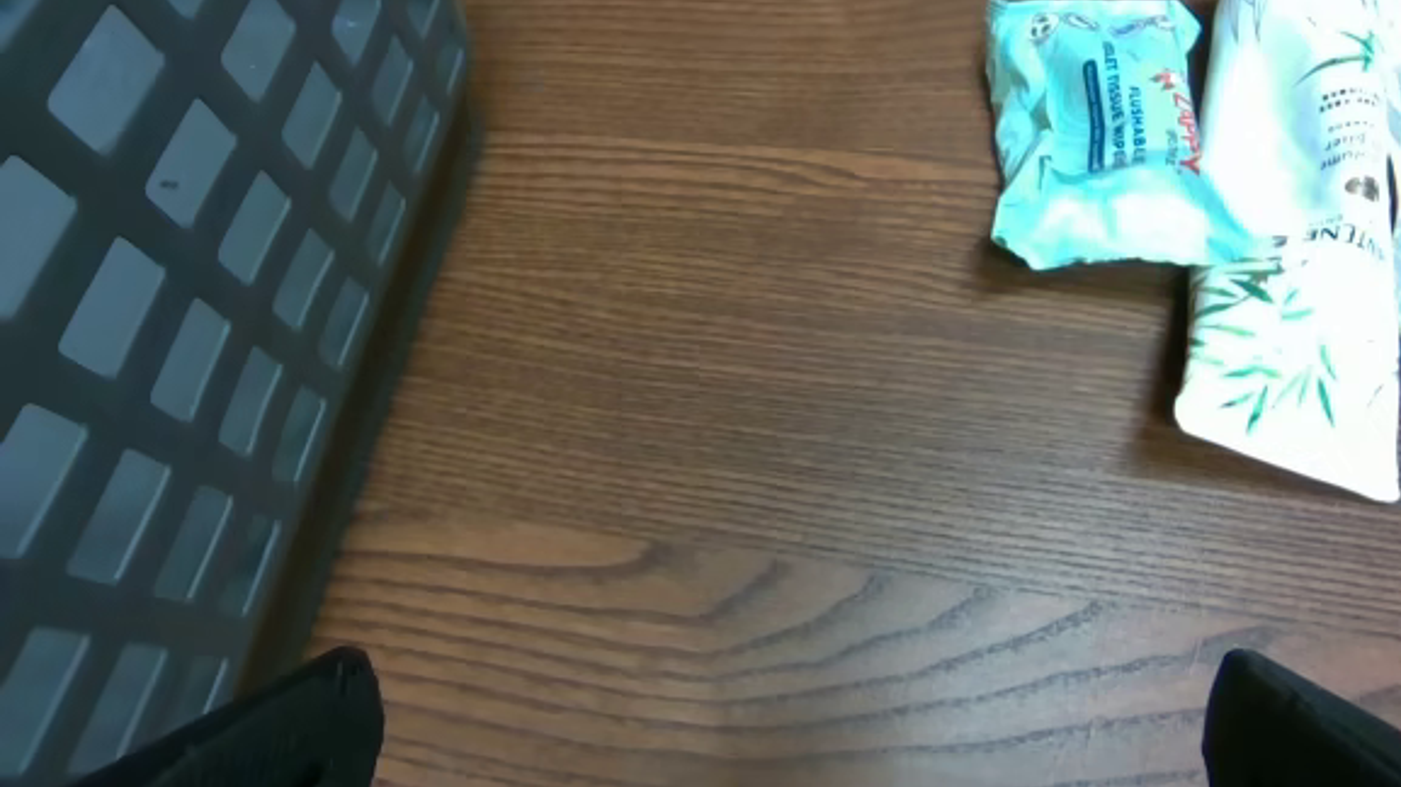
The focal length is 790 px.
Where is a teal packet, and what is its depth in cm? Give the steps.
Position in the image: (1108, 197)
Endpoints: (997, 134), (1196, 130)
Size in the image = √((1196 - 997)² + (134 - 130)²) = 199 px
Real size ≈ 6.7 cm
Depth = focal length × real size / size in the image = 790 × 6.7 / 199 = 26.6 cm
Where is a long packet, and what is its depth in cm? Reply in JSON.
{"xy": [1288, 397], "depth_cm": 22.5}
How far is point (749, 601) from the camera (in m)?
0.24
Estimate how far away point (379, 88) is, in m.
0.23
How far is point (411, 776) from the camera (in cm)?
22.9
